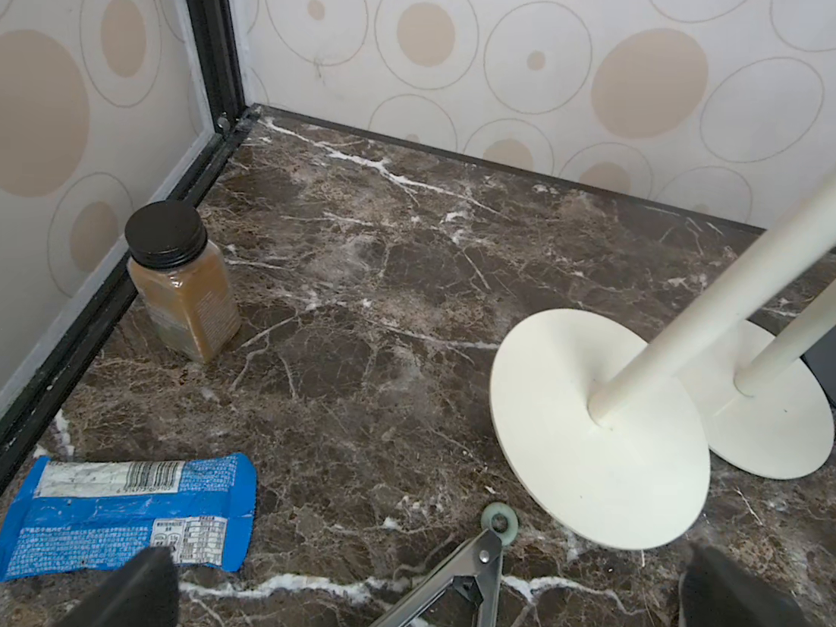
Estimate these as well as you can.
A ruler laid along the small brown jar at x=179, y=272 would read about 107 mm.
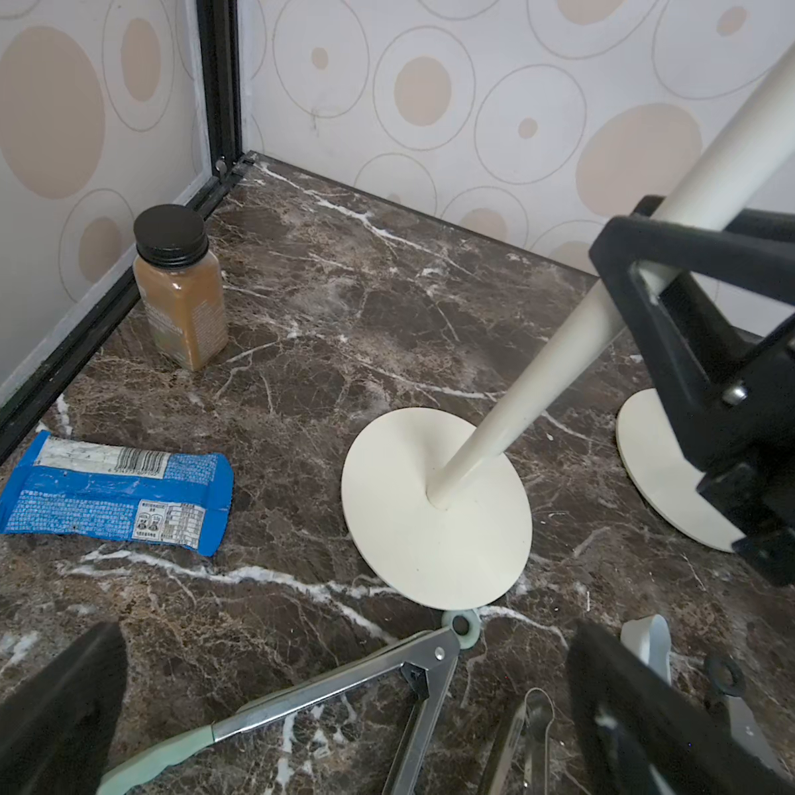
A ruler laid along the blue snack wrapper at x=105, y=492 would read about 133 mm.
